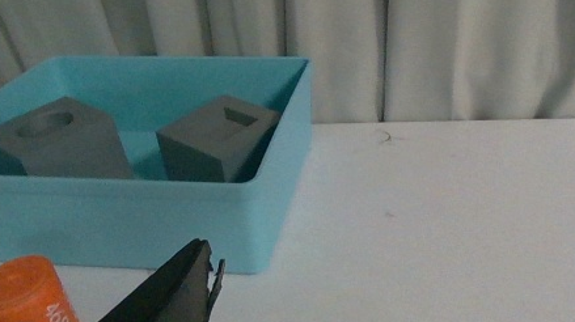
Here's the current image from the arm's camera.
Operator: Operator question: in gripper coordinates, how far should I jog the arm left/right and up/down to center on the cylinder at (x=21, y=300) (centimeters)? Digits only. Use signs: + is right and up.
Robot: [-21.8, -18.5]
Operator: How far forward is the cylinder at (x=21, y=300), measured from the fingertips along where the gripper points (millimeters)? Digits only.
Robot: 147
